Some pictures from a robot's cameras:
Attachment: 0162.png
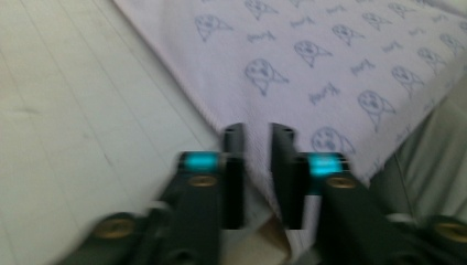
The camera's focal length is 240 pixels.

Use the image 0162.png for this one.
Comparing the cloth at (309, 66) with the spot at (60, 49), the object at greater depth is the cloth at (309, 66).
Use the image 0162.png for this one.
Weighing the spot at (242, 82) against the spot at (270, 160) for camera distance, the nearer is the spot at (270, 160).
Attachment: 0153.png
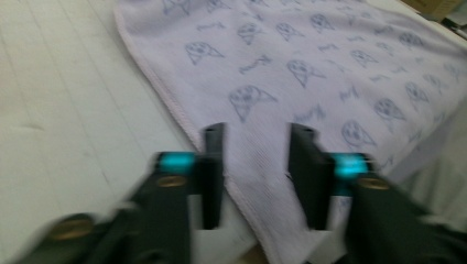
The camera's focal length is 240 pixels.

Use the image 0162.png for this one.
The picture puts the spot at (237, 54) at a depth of 0.16 m.
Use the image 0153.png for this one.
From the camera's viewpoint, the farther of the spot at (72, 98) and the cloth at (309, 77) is the cloth at (309, 77).
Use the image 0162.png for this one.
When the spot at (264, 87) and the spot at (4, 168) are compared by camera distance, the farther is the spot at (264, 87).
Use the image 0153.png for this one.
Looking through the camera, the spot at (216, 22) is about 0.21 m away.
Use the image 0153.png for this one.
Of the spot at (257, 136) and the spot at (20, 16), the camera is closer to the spot at (257, 136).
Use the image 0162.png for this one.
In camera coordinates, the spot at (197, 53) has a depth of 0.15 m.
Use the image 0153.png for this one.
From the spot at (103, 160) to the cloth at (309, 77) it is 0.16 m.
